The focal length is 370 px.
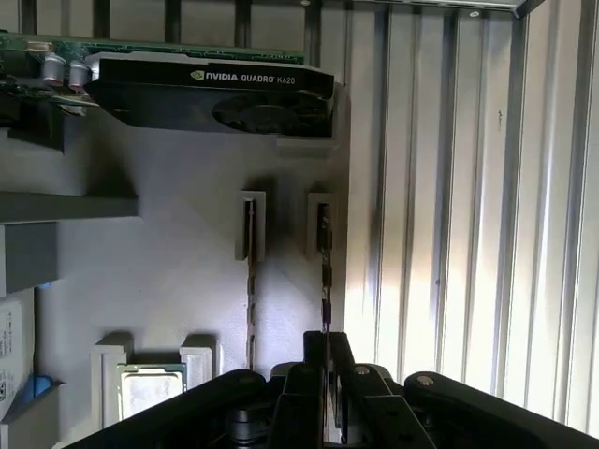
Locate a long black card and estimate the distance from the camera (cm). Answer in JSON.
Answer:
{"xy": [211, 89], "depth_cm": 12.9}

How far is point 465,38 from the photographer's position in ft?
0.675

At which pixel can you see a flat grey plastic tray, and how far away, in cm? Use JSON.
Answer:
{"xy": [168, 233], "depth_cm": 20.3}

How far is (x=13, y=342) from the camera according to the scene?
18.4 cm

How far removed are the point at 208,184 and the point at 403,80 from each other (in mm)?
123

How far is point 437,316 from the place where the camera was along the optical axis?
0.217 m

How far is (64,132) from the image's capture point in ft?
0.649

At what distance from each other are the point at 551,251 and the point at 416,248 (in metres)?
0.083

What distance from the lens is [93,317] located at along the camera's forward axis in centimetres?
20.5

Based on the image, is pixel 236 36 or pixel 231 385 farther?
pixel 236 36

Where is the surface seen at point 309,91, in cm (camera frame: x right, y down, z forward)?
(0.3, -4.9, 13.2)

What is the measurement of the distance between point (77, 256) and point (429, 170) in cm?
20.2

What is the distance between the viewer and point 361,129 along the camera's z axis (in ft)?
0.679

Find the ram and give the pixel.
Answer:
[326,270]

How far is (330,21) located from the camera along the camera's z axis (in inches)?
7.99

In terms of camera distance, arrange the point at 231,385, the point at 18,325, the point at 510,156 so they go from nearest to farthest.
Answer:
the point at 231,385
the point at 18,325
the point at 510,156

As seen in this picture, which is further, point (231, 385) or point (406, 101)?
point (406, 101)

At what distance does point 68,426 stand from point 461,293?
239 millimetres

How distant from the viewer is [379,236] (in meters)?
0.211

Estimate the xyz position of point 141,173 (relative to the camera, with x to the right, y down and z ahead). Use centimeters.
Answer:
(-8.6, -3.0, 20.0)
